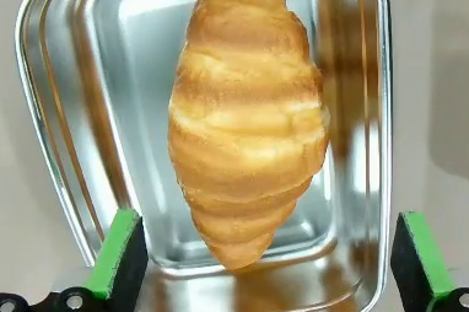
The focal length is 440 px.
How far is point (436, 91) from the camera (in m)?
0.222
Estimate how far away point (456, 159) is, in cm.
23.9
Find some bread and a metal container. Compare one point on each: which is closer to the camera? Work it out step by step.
Bread: at (248, 140), depth: about 16.4 cm
Metal container: at (103, 19), depth: about 18.5 cm
Comparison: 16.4 < 18.5
Answer: bread
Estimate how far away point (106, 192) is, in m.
0.193
